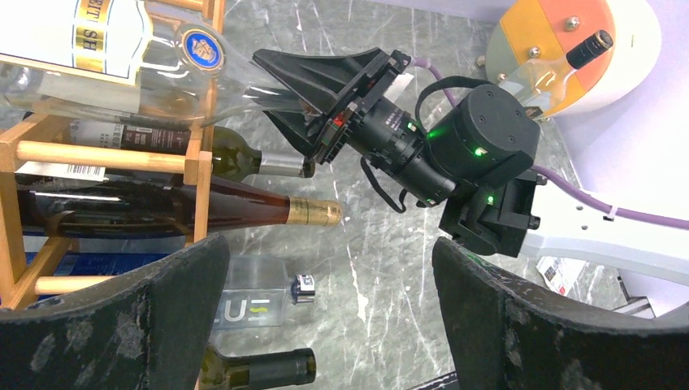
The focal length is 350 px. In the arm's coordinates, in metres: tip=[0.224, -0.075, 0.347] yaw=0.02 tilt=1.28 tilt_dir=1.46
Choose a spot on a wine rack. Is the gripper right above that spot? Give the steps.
Wine rack: pixel (36, 140)
Spot straight below the gripper: (246, 291)
Offset right in the picture ≈ -0.163 m
Offset up in the picture ≈ 0.081 m
Picture right, in the arm's axes = (cos(yaw), sin(yaw)) = (cos(0.02), sin(0.02)) = (1.000, 0.020)
Picture up, in the arm's axes = (-sin(yaw), cos(yaw)) = (-0.020, 1.000)
Move = offset right × picture right + offset up × picture up = -0.163 × (1.000, 0.020) + 0.081 × (-0.020, 1.000) = (-0.165, 0.078) m
Goal = tip + move = (0.224, -0.075) + (-0.165, 0.078) = (0.059, 0.003) m
Length of the move = √((-0.165)² + 0.078²) = 0.183 m
Lined up (within 0.02 m)? 0.183 ≥ 0.02, so no
